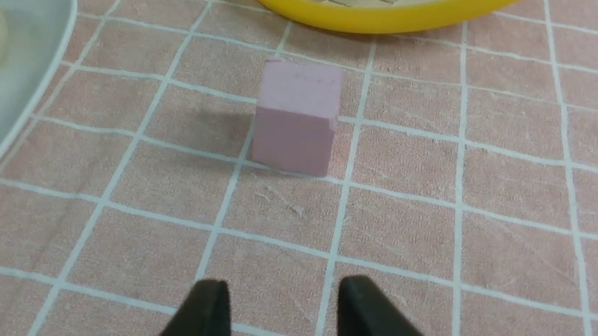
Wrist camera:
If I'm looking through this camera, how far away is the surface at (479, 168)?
29.8 centimeters.
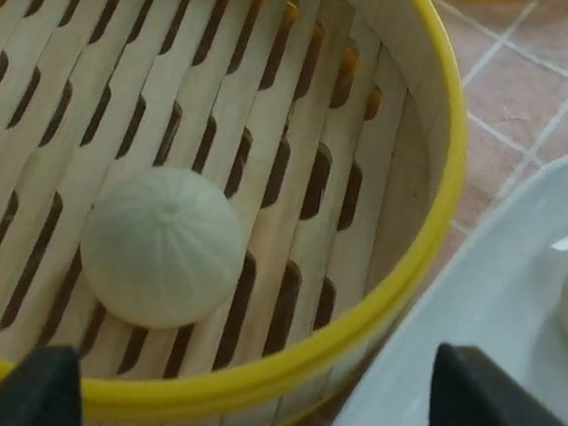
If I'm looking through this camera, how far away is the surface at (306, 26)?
36.3 centimeters.
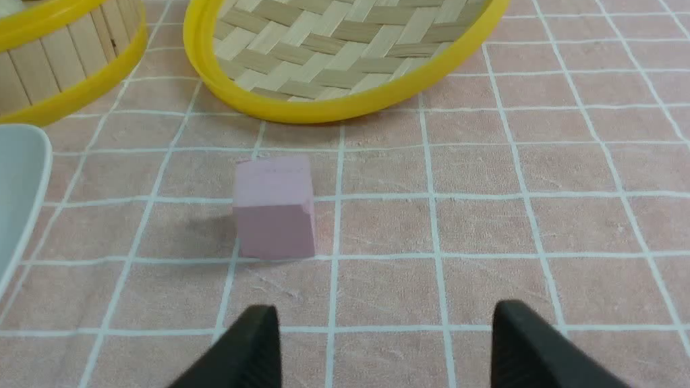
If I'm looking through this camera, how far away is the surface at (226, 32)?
43.4 centimeters.
